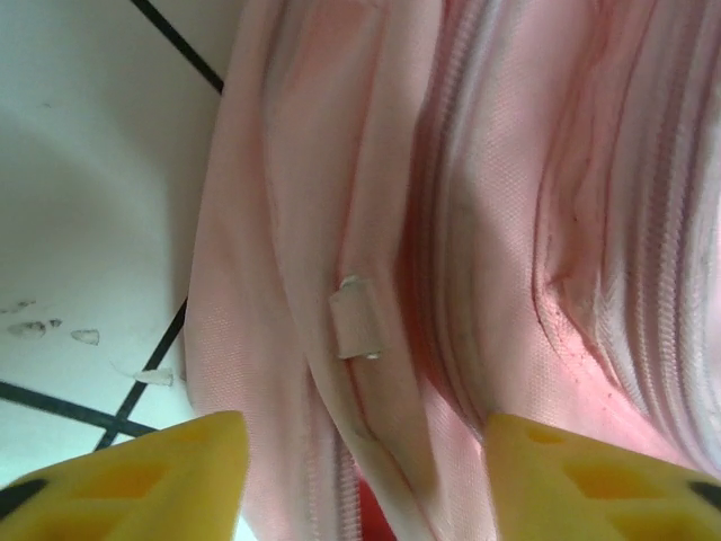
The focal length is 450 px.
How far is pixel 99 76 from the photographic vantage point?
110 mm

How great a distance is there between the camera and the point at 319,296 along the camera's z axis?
0.316ft

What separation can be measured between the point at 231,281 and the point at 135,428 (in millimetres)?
51

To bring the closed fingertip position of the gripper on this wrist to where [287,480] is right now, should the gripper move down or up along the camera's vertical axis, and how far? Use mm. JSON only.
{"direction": "down", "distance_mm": 23}

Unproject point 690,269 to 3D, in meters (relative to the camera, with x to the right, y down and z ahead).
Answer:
(0.061, -0.001, 0.081)

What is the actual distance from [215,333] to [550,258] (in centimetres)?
9.2

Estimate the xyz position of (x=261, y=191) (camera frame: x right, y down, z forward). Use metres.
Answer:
(-0.027, -0.023, 0.123)

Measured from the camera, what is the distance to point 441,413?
3.94 inches

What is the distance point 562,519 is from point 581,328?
0.045m

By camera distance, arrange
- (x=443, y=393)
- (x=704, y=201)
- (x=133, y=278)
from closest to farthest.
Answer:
(x=704, y=201), (x=443, y=393), (x=133, y=278)

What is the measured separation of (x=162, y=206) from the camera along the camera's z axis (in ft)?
0.415

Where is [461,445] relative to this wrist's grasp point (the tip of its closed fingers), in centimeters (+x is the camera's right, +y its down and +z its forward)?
(2.2, 0.5, 0.8)

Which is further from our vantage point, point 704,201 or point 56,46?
point 56,46

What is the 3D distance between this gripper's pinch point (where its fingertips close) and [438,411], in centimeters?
1.8

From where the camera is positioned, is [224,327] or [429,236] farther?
[224,327]

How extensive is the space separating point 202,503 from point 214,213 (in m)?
0.082

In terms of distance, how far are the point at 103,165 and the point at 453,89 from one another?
0.291ft

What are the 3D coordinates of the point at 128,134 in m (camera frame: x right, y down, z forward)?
(-0.061, -0.037, 0.117)

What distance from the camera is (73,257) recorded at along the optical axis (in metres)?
0.111

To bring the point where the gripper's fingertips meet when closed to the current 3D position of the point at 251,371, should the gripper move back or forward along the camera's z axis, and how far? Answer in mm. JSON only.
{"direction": "forward", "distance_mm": 32}

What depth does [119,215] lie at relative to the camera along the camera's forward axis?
11.8cm

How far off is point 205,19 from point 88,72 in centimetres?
3.8

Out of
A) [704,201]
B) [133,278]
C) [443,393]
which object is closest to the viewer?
[704,201]

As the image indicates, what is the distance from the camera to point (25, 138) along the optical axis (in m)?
0.101

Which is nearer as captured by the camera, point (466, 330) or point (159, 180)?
point (466, 330)

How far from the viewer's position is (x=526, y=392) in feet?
0.318

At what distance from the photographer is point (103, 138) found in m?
0.113
